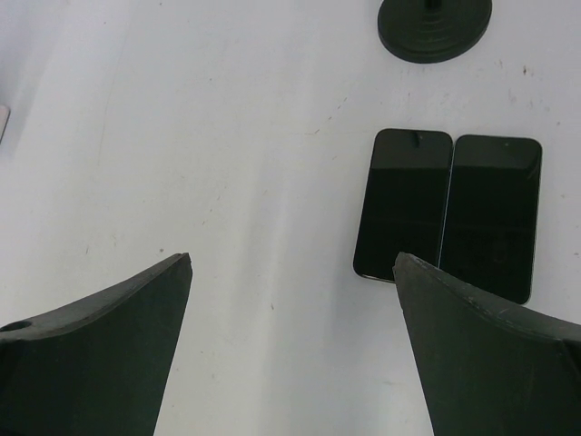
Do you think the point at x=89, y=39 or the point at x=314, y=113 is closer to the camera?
the point at x=314, y=113
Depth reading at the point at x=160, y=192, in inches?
16.2 inches
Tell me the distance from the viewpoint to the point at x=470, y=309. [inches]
3.4 inches
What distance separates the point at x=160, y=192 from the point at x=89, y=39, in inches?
12.2 inches
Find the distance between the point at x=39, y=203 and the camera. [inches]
18.3 inches
